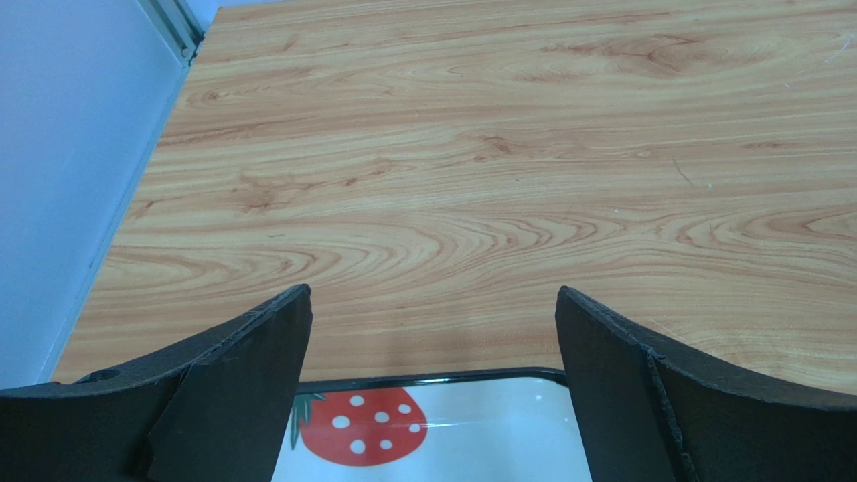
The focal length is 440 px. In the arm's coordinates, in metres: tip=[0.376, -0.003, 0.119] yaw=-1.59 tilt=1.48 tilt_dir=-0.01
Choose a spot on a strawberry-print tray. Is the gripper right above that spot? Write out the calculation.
Strawberry-print tray: at (477, 426)
Going straight down, the gripper lands at: (455, 383)
Offset right in the picture ≈ 0.010 m
Offset up in the picture ≈ -0.019 m
Picture right, in the arm's axes = (cos(yaw), sin(yaw)) = (cos(-1.59), sin(-1.59)) = (-0.019, -1.000)
Picture up, in the arm's axes = (-sin(yaw), cos(yaw)) = (1.000, -0.019)
Move = offset right × picture right + offset up × picture up = 0.010 × (-0.019, -1.000) + (-0.019) × (1.000, -0.019) = (-0.019, -0.010) m
Goal = tip + move = (0.376, -0.003) + (-0.019, -0.010) = (0.357, -0.013) m
Distance to move = √((-0.019)² + (-0.010)²) = 0.021 m
Lined up (within 0.02 m)? 0.021 ≥ 0.02, so no
